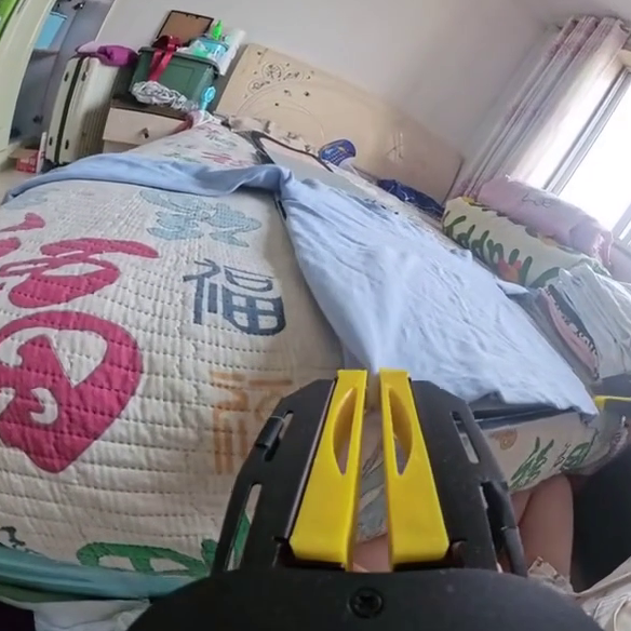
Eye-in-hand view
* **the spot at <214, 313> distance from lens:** 0.217 metres
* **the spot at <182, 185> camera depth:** 0.423 metres
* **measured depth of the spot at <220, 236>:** 0.338 metres
